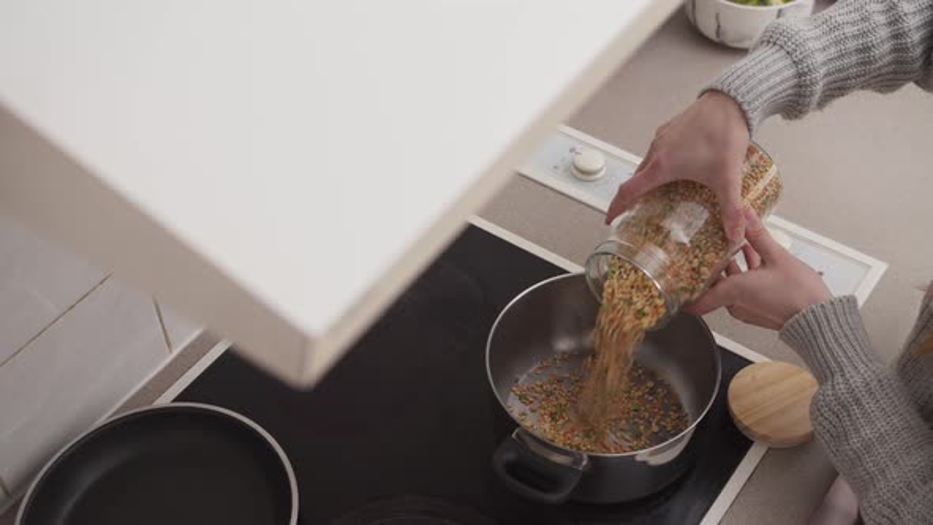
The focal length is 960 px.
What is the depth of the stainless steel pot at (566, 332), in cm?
91.1
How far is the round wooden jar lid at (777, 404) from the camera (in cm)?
90.0
